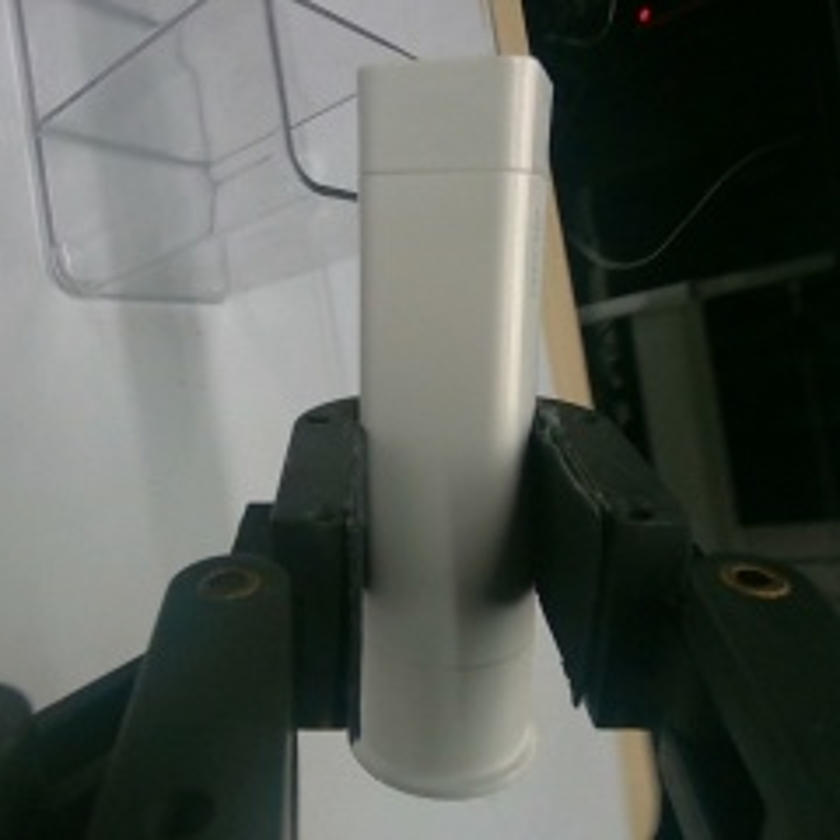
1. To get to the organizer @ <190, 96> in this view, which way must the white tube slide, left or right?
left
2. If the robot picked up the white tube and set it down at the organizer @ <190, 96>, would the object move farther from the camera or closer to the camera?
farther
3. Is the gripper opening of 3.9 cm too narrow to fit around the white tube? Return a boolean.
false
